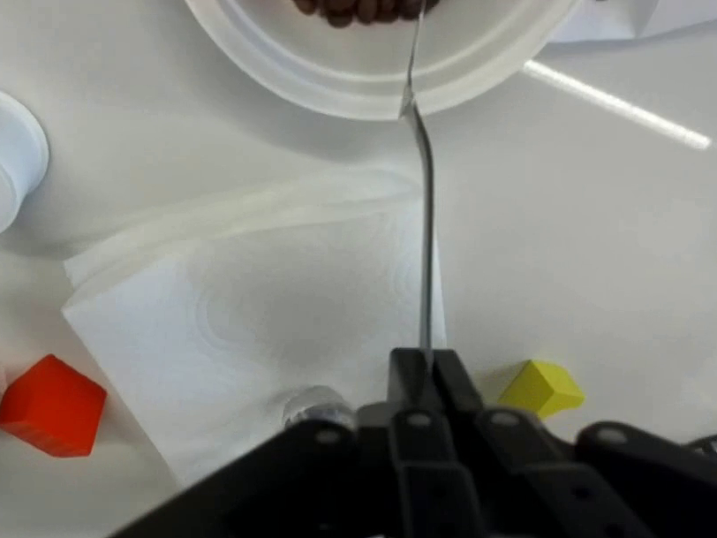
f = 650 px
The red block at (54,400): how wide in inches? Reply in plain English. Probably around 1.9 in.
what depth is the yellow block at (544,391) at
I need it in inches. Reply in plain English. Roughly 15.9 in.
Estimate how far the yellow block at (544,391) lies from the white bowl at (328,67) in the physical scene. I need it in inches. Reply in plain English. approx 10.2 in
